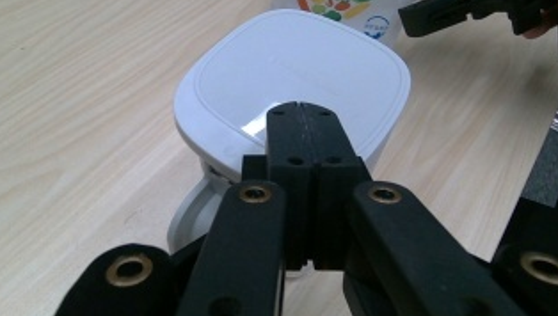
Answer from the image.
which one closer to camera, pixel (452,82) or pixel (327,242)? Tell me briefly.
Should be pixel (327,242).
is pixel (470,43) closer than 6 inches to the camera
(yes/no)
no
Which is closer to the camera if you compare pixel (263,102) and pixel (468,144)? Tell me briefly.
Pixel (263,102), I think.
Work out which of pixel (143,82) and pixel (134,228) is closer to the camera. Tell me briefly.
Pixel (134,228) sits closer.
